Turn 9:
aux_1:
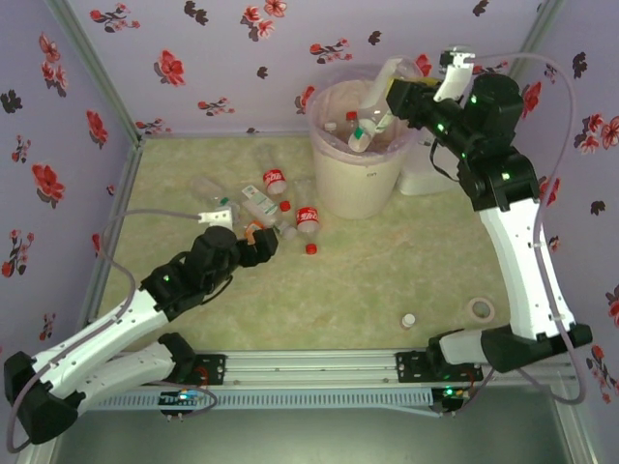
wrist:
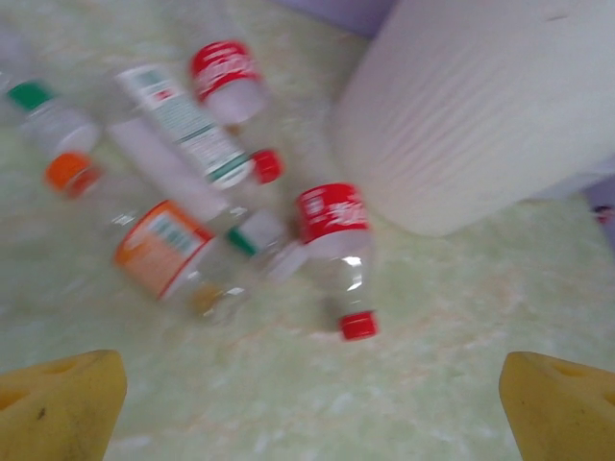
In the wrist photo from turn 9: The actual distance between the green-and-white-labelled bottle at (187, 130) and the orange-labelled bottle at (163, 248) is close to 0.101 metres.
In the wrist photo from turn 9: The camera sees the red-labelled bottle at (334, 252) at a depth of 0.310 metres.
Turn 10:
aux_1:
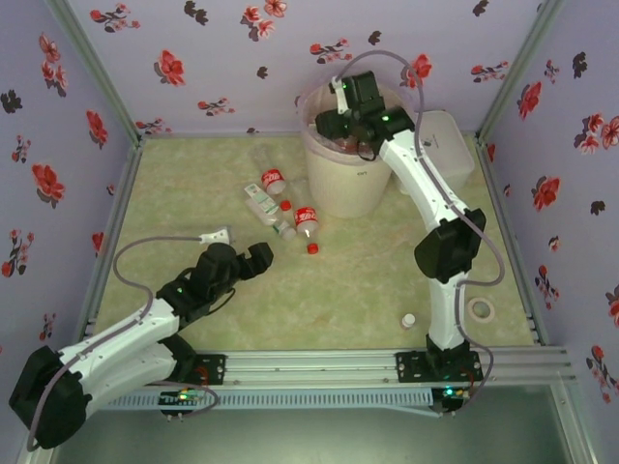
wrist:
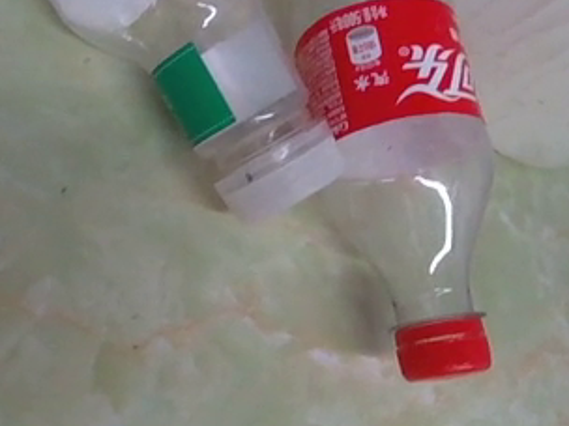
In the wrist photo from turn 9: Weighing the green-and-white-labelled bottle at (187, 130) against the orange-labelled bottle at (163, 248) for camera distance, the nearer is the orange-labelled bottle.
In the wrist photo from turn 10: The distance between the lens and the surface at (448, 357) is 0.241 metres.
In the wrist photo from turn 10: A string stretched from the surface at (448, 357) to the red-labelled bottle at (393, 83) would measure 0.091 metres.
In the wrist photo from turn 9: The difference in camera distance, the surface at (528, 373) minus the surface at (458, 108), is -0.204 metres.
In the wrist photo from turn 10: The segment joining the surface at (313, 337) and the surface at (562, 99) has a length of 0.163 metres.
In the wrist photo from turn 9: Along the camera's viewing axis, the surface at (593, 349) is 0.484 metres out.
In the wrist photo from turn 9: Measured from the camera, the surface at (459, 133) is 0.299 metres away.
